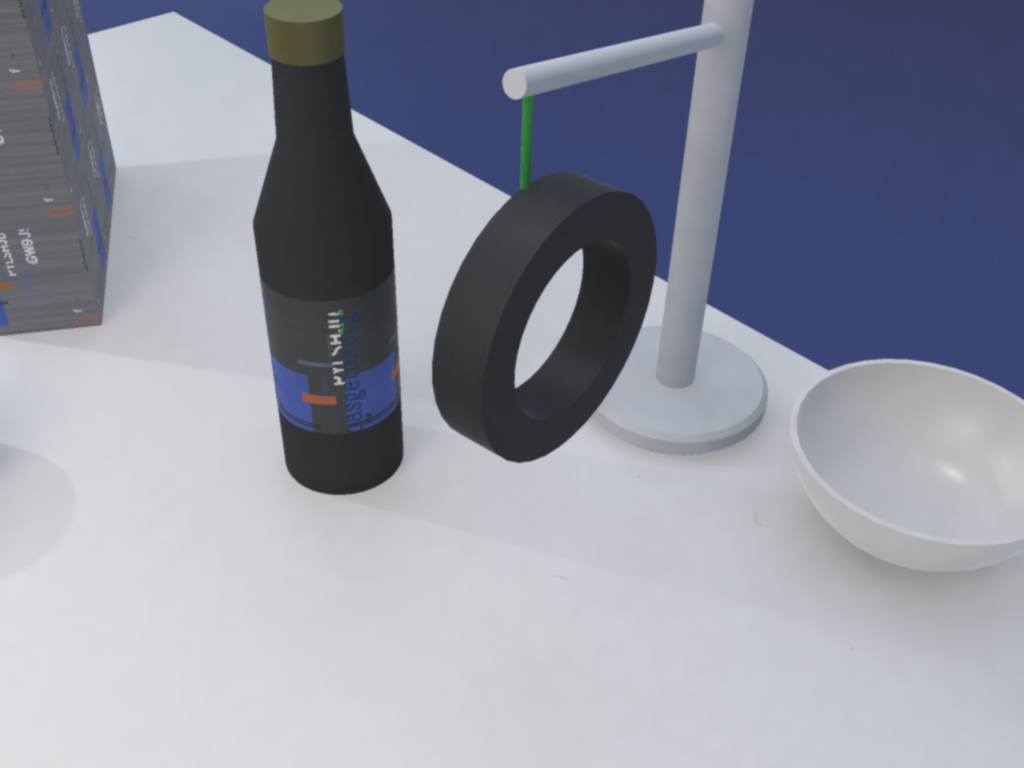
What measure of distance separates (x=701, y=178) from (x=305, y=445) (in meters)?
0.225

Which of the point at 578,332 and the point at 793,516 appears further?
the point at 793,516

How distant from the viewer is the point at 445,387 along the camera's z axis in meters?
0.420

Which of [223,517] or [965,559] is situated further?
[223,517]

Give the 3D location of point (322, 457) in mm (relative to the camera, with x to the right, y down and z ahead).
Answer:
(-90, 35, 543)

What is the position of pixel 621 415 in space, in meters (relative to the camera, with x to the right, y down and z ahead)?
(0.057, 0.016, 0.589)

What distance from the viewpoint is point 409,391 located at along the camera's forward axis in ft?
2.041

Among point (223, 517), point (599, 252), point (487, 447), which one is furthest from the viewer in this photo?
point (223, 517)

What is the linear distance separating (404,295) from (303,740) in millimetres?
313

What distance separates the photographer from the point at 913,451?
578 mm

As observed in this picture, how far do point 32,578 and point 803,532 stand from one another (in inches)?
14.07

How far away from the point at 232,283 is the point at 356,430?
21.0 cm

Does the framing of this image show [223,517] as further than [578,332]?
Yes

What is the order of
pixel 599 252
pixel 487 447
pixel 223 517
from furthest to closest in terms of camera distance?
pixel 223 517, pixel 599 252, pixel 487 447

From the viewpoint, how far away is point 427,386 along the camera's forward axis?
626 millimetres

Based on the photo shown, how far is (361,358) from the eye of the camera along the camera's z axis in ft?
1.677

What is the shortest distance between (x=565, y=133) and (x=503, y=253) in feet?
7.347

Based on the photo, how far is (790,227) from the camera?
2.275 m

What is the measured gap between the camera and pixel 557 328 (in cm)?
67.1

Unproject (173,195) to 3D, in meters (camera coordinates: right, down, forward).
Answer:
(-0.233, -0.130, 0.782)

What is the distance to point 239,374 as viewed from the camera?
630 millimetres

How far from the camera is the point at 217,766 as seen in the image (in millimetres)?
441

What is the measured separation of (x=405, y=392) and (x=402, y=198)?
212mm
